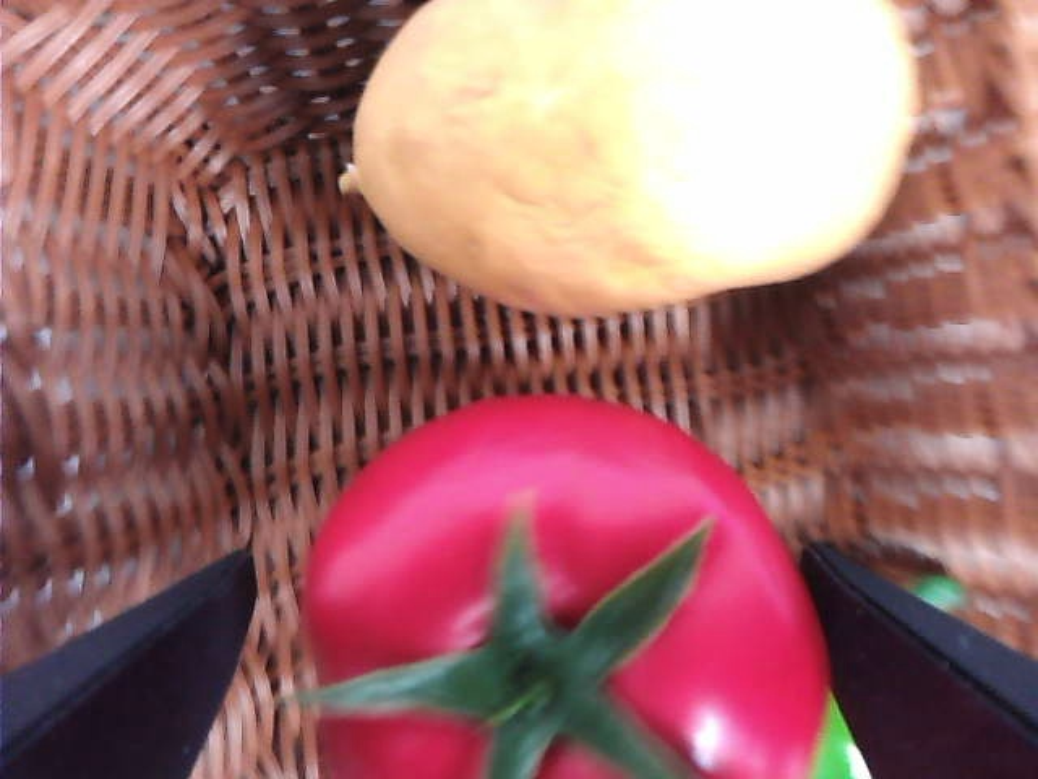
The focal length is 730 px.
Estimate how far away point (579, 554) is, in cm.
9.9
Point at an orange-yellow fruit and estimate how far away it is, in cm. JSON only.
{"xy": [641, 137], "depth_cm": 10.5}
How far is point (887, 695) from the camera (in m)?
0.10
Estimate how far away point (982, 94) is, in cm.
12.1
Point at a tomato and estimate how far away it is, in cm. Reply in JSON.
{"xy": [560, 602], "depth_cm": 9.8}
